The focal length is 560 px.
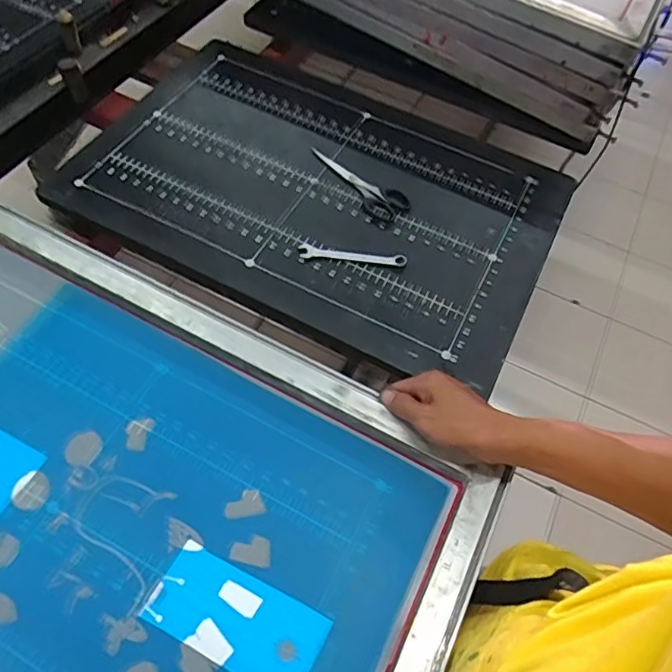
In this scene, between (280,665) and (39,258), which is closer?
(280,665)

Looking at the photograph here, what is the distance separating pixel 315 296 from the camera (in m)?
0.647

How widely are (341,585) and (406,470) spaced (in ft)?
0.396

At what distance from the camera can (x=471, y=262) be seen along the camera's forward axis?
0.696 metres

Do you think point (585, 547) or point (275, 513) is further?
point (585, 547)

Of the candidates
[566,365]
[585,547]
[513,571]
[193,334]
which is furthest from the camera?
[566,365]

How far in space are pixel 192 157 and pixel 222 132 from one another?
0.195 feet

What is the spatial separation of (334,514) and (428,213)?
406 mm

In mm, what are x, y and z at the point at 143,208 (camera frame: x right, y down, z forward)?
(-237, -157, 693)

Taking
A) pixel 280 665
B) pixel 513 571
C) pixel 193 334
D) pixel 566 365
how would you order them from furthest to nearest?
pixel 566 365
pixel 193 334
pixel 513 571
pixel 280 665

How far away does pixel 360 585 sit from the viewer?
1.578 feet

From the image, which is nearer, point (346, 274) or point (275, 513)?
point (275, 513)

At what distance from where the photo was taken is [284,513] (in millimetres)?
510

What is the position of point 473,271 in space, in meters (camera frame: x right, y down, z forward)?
(0.168, -0.078, 0.686)

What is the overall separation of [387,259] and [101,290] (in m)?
0.325

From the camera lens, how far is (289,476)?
0.527 meters

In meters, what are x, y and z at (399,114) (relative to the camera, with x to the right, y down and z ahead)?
(0.095, -0.333, 0.843)

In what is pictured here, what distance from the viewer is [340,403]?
548 mm

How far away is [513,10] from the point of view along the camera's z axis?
0.707 meters

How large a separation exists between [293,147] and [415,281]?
0.896 feet

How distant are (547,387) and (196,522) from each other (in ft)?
4.568

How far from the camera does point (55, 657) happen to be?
437 millimetres

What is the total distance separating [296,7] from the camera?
93.8 centimetres
